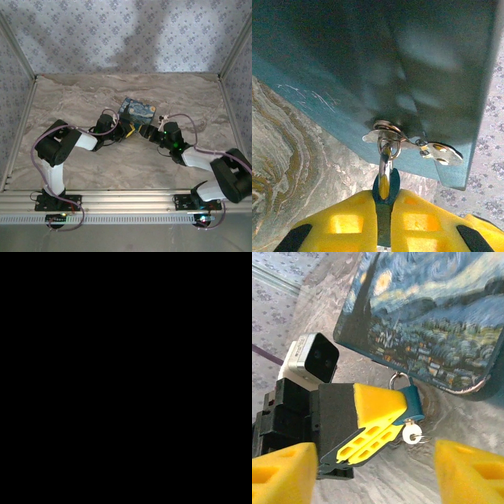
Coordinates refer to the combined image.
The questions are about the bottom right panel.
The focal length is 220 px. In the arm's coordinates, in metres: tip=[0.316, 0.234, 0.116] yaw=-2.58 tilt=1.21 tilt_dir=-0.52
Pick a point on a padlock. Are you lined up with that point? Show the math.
Padlock: pixel (413, 403)
Spot straight below the gripper: (413, 456)
Error right in the picture ≈ -0.023 m
Error up in the picture ≈ 0.042 m
Picture right, in the arm's axes = (cos(yaw), sin(yaw)) = (cos(-2.58), sin(-2.58)) = (-0.846, -0.533)
Picture up, in the arm's axes = (-sin(yaw), cos(yaw)) = (0.533, -0.846)
Move = error right × picture right + error up × picture up = -0.023 × (-0.846, -0.533) + 0.042 × (0.533, -0.846) = (0.042, -0.023) m
Goal = tip + move = (0.316, 0.234) + (0.042, -0.023) = (0.358, 0.211) m
Length of the move = √(0.042² + (-0.023)²) = 0.048 m
Lined up (within 0.02 m)? 0.048 ≥ 0.02, so no
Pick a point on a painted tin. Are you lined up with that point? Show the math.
Painted tin: pixel (445, 307)
Spot straight below the gripper: (413, 456)
Error right in the picture ≈ 0.034 m
Error up in the picture ≈ 0.071 m
Picture right, in the arm's axes = (cos(yaw), sin(yaw)) = (cos(-2.58), sin(-2.58)) = (-0.846, -0.533)
Picture up, in the arm's axes = (-sin(yaw), cos(yaw)) = (0.533, -0.846)
Move = error right × picture right + error up × picture up = 0.034 × (-0.846, -0.533) + 0.071 × (0.533, -0.846) = (0.009, -0.078) m
Goal = tip + move = (0.316, 0.234) + (0.009, -0.078) = (0.325, 0.156) m
Length of the move = √(0.009² + (-0.078)²) = 0.079 m
Lined up (within 0.02 m)? 0.079 ≥ 0.02, so no
